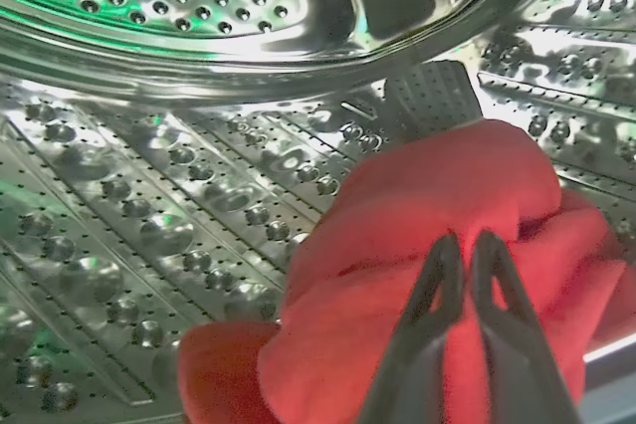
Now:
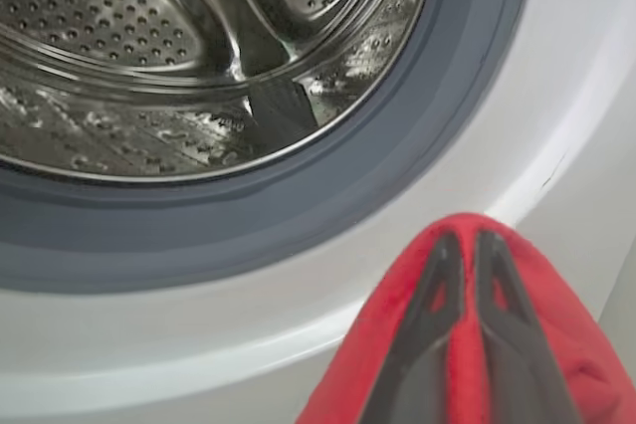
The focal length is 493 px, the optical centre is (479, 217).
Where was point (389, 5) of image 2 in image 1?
out of view
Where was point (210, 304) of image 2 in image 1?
out of view
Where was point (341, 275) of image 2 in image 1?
out of view
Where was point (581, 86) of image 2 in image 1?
out of view
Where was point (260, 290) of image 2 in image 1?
out of view
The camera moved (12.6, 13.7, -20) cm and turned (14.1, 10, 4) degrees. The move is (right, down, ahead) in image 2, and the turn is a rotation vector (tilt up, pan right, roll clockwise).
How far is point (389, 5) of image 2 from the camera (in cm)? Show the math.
Match in image 1: out of view, so can't triangulate
Depth by eye: about 57.2 cm
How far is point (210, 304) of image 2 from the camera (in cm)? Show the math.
Match in image 1: out of view, so can't triangulate
Depth by eye: about 30.4 cm
